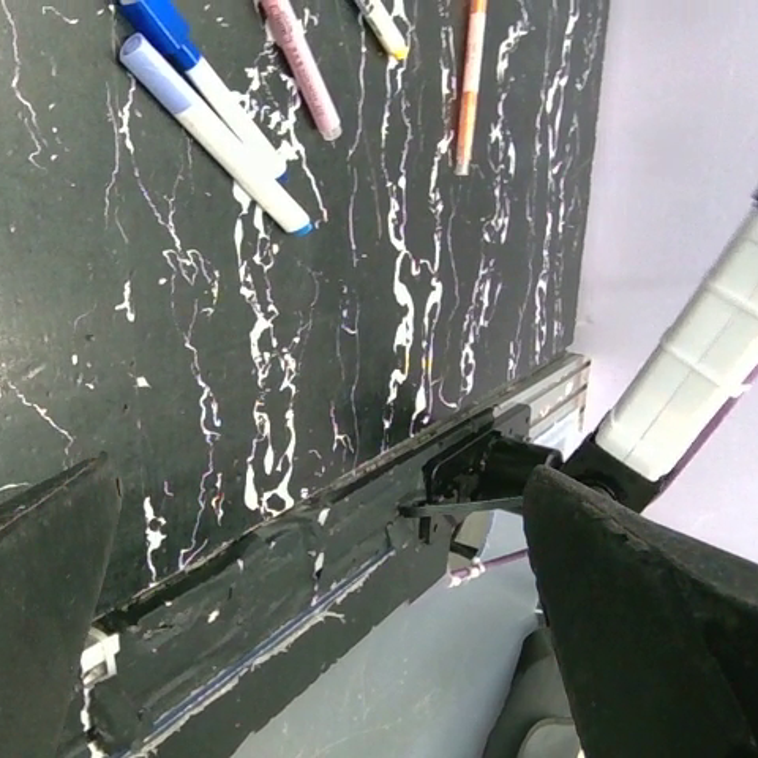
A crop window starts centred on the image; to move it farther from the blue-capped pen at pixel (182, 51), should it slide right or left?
Right.
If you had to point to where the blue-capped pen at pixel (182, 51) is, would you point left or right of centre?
Left.
